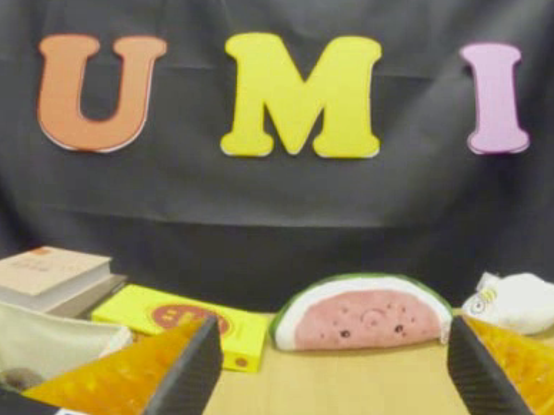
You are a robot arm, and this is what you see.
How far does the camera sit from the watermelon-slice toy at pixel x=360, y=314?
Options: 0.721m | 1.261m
0.721m
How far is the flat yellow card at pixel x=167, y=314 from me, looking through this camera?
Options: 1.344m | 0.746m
0.746m
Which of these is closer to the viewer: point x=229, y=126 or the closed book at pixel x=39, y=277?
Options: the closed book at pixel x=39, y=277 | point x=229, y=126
the closed book at pixel x=39, y=277
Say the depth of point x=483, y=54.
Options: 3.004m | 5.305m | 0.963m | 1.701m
0.963m
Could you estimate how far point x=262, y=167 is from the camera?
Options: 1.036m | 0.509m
1.036m
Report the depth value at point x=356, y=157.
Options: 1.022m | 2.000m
1.022m
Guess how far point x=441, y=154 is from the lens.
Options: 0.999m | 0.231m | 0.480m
0.999m
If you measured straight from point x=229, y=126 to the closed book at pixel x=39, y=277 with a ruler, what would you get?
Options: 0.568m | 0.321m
0.568m
